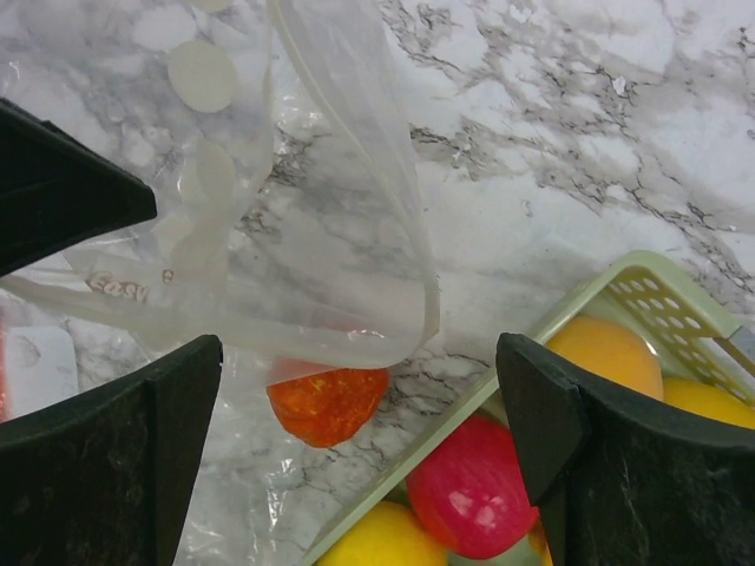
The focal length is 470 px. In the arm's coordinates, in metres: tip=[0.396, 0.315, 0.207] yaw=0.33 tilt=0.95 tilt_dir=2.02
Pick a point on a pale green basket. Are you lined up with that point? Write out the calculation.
Pale green basket: at (643, 294)
Where the gripper would land, going straight down: (406, 325)
Offset right in the picture: about 0.142 m
Offset up in the picture: about 0.018 m
Picture right, in the arm's axes = (cos(yaw), sin(yaw)) = (cos(0.33), sin(0.33)) = (0.946, 0.324)
Picture up, in the arm's axes = (-sin(yaw), cos(yaw)) = (-0.324, 0.946)
Move = offset right * picture right + offset up * picture up = 0.142 * (0.946, 0.324) + 0.018 * (-0.324, 0.946) = (0.128, 0.063) m
New position = tip + move = (0.396, 0.315) + (0.128, 0.063) = (0.524, 0.378) m
Length of the move = sqrt(0.128^2 + 0.063^2) = 0.143 m
Lined up (within 0.02 m)? 0.143 >= 0.02, so no
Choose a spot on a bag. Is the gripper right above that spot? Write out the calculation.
Bag: at (257, 118)
Where the gripper would land, going straight down: (406, 325)
Offset right in the picture: about -0.111 m
Offset up in the picture: about 0.155 m
Picture right, in the arm's axes = (cos(yaw), sin(yaw)) = (cos(0.33), sin(0.33)) = (0.946, 0.324)
Picture up, in the arm's axes = (-sin(yaw), cos(yaw)) = (-0.324, 0.946)
Move = offset right * picture right + offset up * picture up = -0.111 * (0.946, 0.324) + 0.155 * (-0.324, 0.946) = (-0.155, 0.111) m
New position = tip + move = (0.396, 0.315) + (-0.155, 0.111) = (0.241, 0.426) m
Length of the move = sqrt((-0.155)^2 + 0.111^2) = 0.191 m
Lined up (within 0.02 m)? 0.191 >= 0.02, so no
